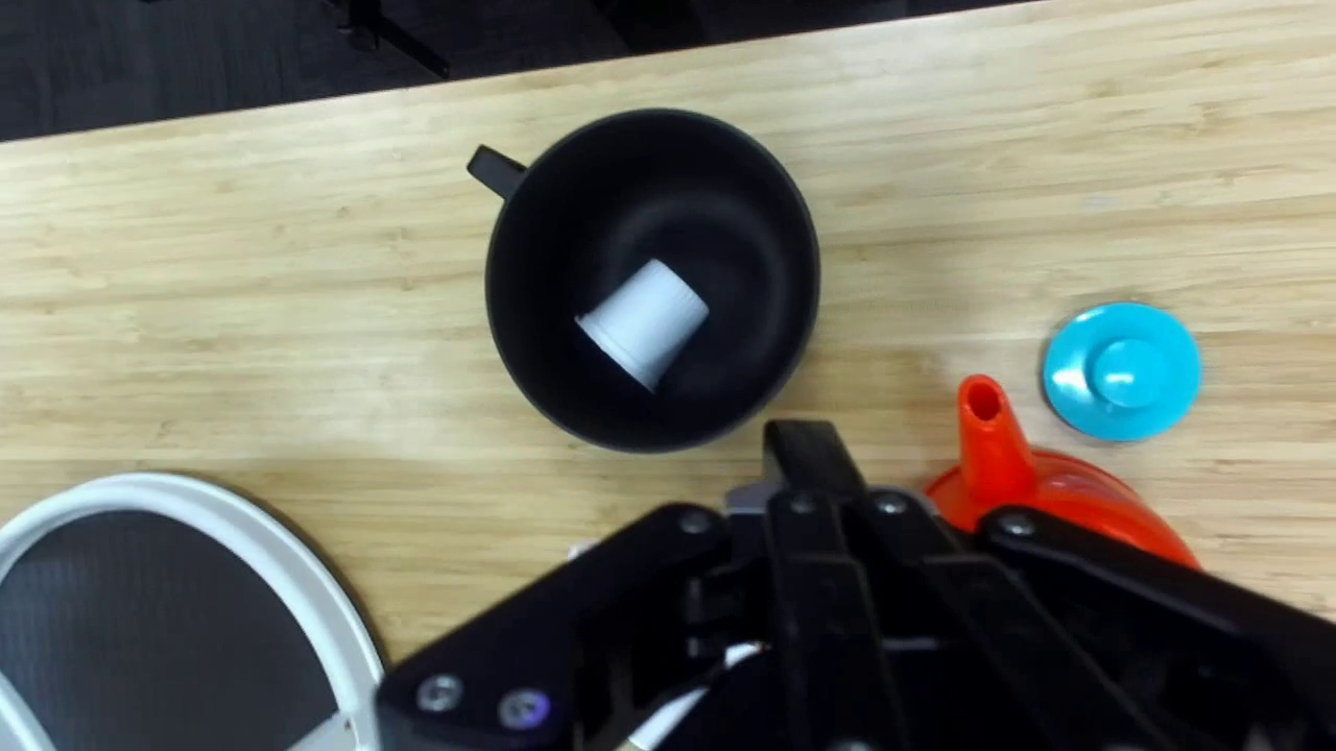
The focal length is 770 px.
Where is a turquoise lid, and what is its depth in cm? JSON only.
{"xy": [1123, 371], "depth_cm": 30.5}
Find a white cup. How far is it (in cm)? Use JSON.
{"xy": [647, 321], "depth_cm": 33.2}
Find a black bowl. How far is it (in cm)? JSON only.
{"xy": [720, 209], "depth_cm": 35.5}
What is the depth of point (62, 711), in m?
0.458
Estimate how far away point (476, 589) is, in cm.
40.7
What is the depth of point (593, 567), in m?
0.108
